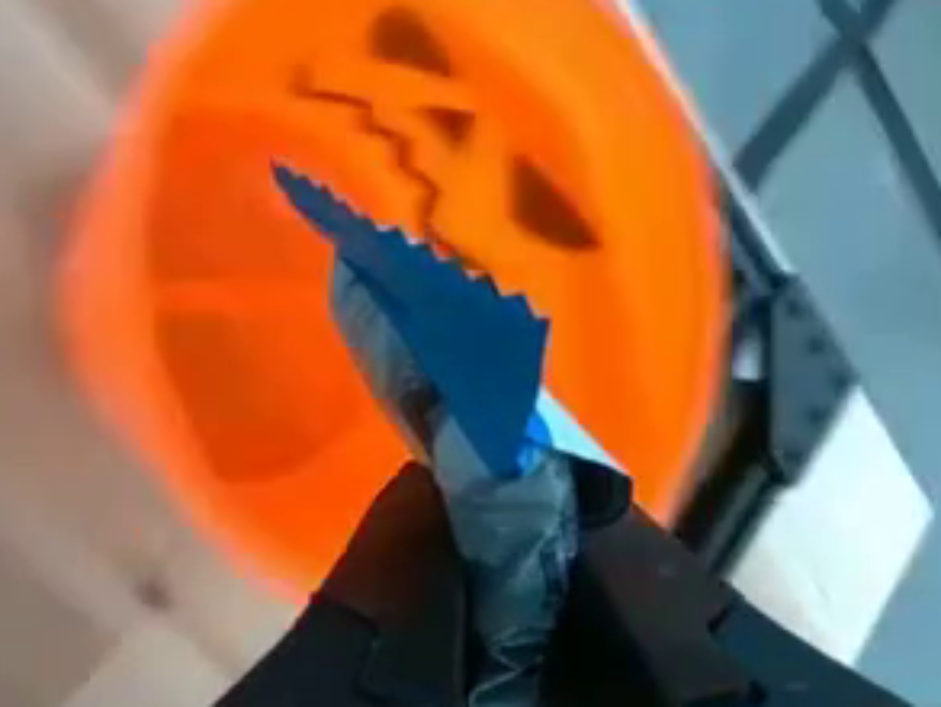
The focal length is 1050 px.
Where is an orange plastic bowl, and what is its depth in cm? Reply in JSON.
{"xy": [403, 49], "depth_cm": 27.0}
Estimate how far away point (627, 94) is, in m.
0.251
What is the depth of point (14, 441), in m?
0.284
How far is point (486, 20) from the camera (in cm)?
24.9
